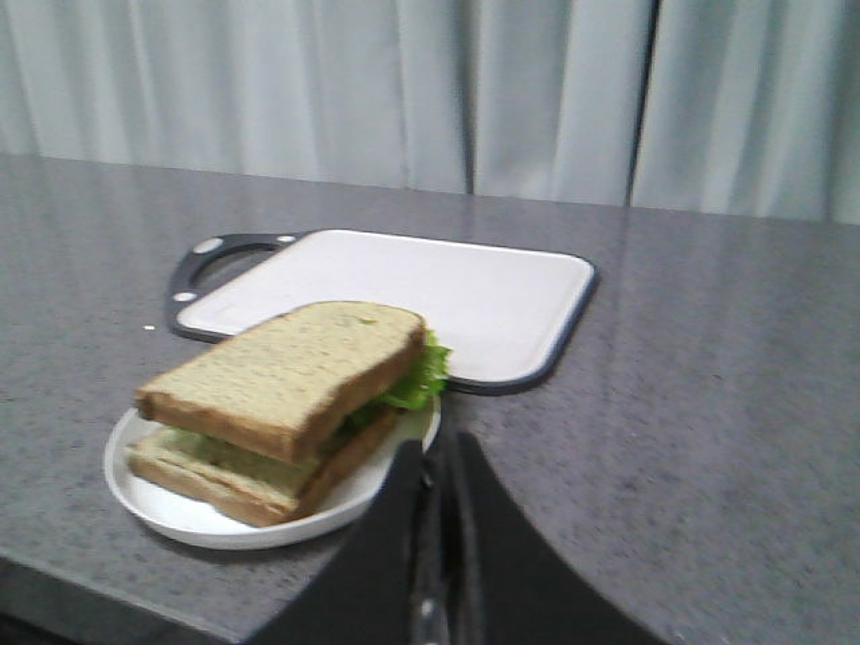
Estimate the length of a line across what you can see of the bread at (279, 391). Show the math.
Physical size: about 13.8 cm
Endpoints: (199, 432), (422, 320)
Size in pixels = sqrt((422 - 199)^2 + (432 - 320)^2) = 250 px
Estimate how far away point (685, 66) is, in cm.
69.1
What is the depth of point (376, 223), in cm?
75.5
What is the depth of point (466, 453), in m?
0.104
